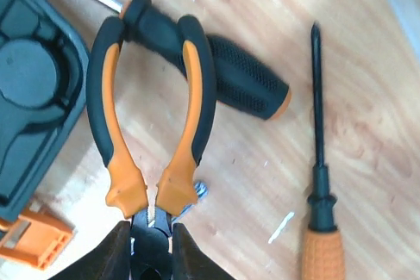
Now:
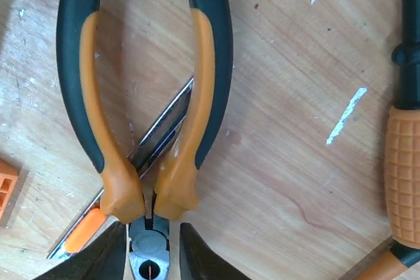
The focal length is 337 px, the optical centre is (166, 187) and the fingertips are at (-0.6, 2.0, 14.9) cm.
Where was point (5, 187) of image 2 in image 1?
[62, 240]
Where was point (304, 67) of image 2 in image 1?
[258, 196]
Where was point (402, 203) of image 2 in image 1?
out of view
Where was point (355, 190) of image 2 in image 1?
[284, 273]
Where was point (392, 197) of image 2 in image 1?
out of view
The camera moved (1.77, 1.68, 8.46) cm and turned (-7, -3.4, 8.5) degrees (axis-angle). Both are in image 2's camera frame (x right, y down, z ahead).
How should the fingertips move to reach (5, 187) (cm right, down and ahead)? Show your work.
In image 1: (62, 240)
Lens distortion: small
With the camera's turn undone = (62, 240) rotated by (7, 3.4, -8.5) degrees = (90, 211)
Shift in x = 90 - 5 = 85 px
Pixels from centre = 90 - 166 = -76 px
Depth = (focal length * move right - pixels from centre * move ahead) / shift = (337 * 1.77 - (-76) * 8.46) / 85 = (596.49 - (-642.96)) / 85 = 1239.45 / 85 = 14.6 cm
Right of the camera = (x - centre x) * depth / focal length = (5 - 166) * 14.6 / 337 = -7.0 cm
Down from the camera = (y - centre y) * depth / focal length = (187 - 187) * 14.6 / 337 = 0.0 cm
Offset = (right, down, depth) - fingertips = (-7.0, 0.0, 14.6) - (-0.6, 2.0, 14.9) = (-6.4, -2.0, -0.3) cm
Between the fingers? no
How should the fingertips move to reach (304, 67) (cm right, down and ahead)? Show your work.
In image 1: (258, 196)
Lens distortion: small
With the camera's turn undone = (258, 196) rotated by (7, 3.4, -8.5) degrees = (278, 139)
Shift in y = 139 - 67 = 72 px
Pixels from centre = 139 - 187 = -48 px
Depth = (focal length * move down - pixels from centre * move ahead) / shift = (337 * 1.68 - (-48) * 8.46) / 72 = (566.16 - (-406.08)) / 72 = 972.24 / 72 = 13.5 cm
Right of the camera = (x - centre x) * depth / focal length = (304 - 166) * 13.5 / 337 = 5.5 cm
Down from the camera = (y - centre y) * depth / focal length = (67 - 187) * 13.5 / 337 = -4.8 cm
Offset = (right, down, depth) - fingertips = (5.5, -4.8, 13.5) - (-0.6, 2.0, 14.9) = (6.1, -6.8, -1.4) cm
Between the fingers? no
